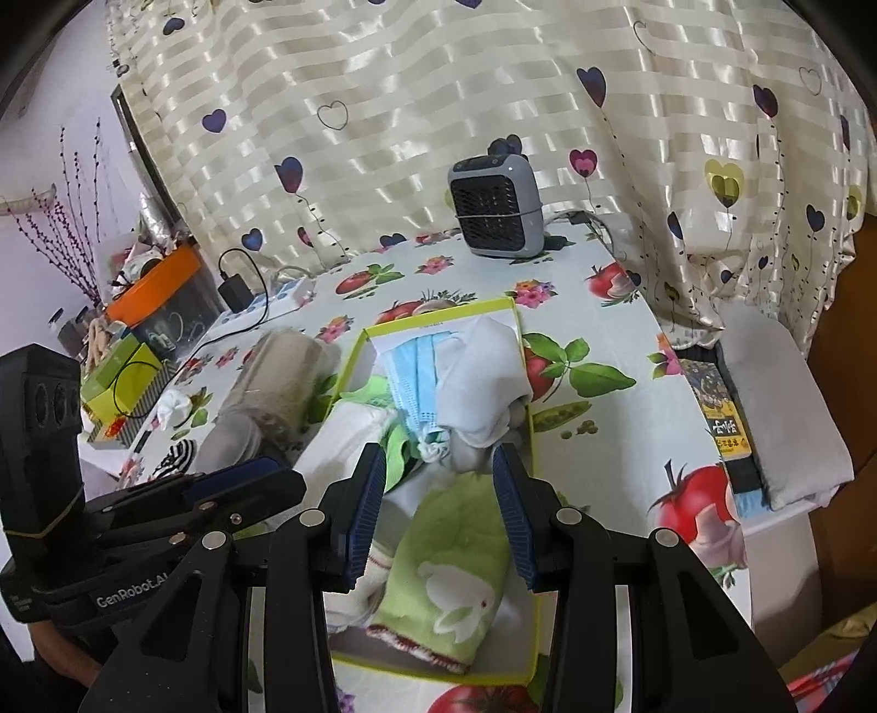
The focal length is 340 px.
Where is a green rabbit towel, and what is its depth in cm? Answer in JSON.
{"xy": [445, 583], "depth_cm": 13.5}
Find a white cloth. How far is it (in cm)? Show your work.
Position in the image: (479, 365)
Edge pixels: (438, 382), (528, 381)
Size in the image = √((528 - 438)² + (382 - 381)²) = 90 px
Physical size ≈ 5.2 cm
Depth = focal length × physical size / size in the image = 340 × 5.2 / 90 = 19.6 cm
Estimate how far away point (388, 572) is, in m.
0.147
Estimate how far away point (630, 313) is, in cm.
26.4
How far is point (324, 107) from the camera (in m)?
0.378
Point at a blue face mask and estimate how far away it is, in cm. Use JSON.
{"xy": [409, 365], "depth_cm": 24.5}
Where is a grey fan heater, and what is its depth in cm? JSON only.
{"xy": [494, 191], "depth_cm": 34.6}
